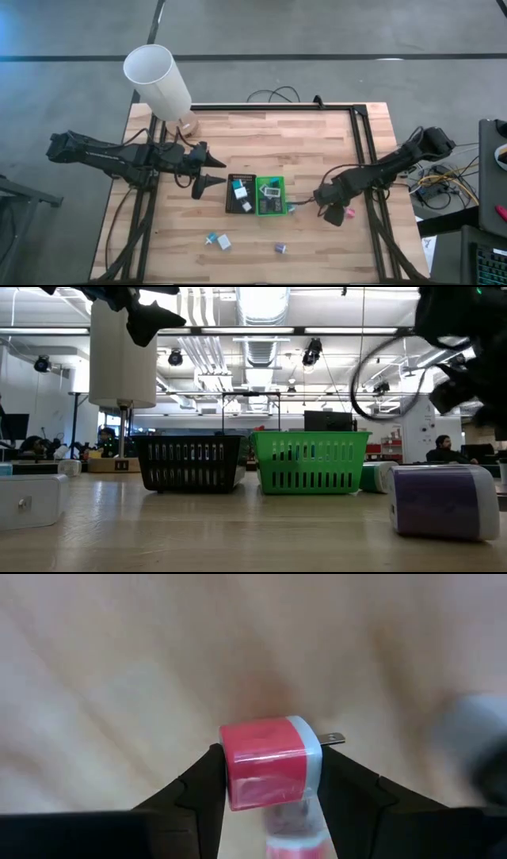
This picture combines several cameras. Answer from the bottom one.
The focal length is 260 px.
> Lateral offset, tool tip to the small pink-and-white plug block located at x=270, y=762 (centimeters)? Answer in JSON. Use signs: + is right.
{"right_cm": -0.4}
